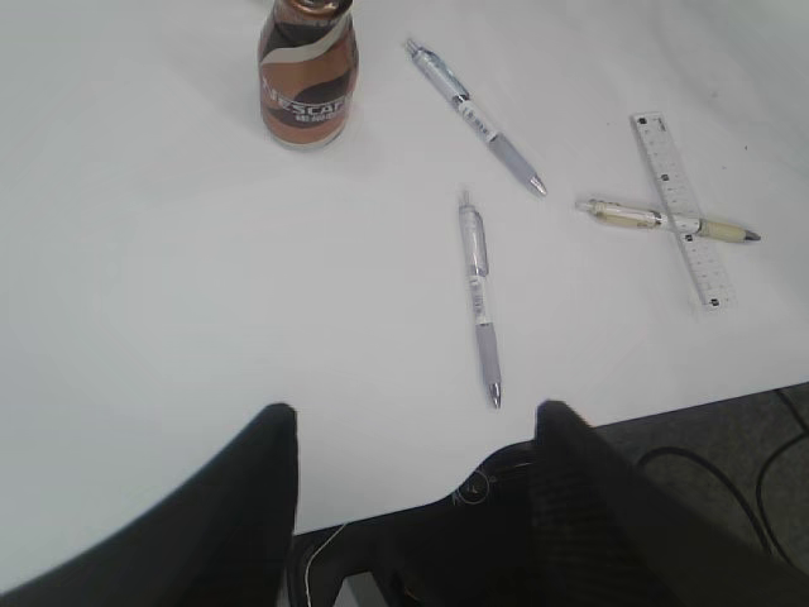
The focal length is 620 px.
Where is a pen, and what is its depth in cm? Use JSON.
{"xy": [427, 62], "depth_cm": 44.8}
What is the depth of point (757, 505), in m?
1.425
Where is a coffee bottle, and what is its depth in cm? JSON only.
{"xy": [307, 47], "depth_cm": 31.6}
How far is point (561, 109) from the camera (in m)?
0.471
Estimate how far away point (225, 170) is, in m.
0.407
